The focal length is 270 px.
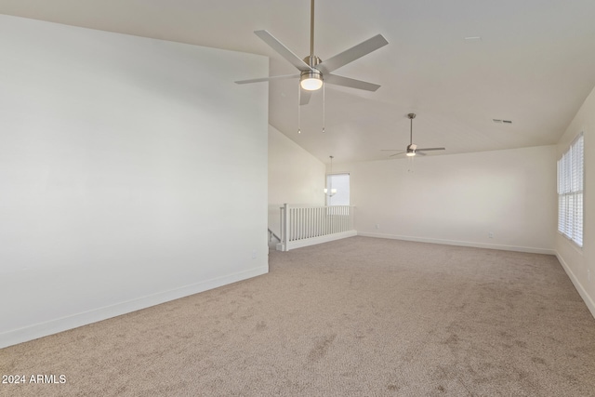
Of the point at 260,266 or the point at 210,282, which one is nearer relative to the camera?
the point at 210,282

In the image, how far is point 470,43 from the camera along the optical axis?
2.79 metres

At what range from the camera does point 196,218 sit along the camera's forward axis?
3453 millimetres

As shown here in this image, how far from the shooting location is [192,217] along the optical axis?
3.42 m

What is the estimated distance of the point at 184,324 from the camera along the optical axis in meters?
2.61

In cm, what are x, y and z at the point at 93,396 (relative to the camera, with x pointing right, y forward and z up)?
(-124, 165, -120)

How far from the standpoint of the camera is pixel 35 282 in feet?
7.82

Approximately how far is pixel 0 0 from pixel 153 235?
7.53 feet

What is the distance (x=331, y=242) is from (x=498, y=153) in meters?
4.50

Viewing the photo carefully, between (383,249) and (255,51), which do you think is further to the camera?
(383,249)

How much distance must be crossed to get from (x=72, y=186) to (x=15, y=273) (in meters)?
0.84

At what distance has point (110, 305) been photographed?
276 centimetres

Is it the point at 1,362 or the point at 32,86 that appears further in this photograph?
the point at 32,86

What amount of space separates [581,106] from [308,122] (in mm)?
4532

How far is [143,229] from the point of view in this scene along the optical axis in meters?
3.00

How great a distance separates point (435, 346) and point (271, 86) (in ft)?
15.2

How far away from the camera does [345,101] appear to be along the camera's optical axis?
16.8 feet

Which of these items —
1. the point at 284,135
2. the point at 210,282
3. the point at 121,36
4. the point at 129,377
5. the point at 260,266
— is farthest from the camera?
the point at 284,135

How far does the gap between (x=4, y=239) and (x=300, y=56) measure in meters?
3.57

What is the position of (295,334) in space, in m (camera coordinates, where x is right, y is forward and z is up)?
(-0.02, 2.41, -1.20)

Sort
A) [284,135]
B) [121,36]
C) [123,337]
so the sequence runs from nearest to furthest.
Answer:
[123,337]
[121,36]
[284,135]

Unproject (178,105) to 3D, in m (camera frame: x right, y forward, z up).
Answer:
(-1.44, 3.31, 1.13)

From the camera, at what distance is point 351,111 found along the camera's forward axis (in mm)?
5473
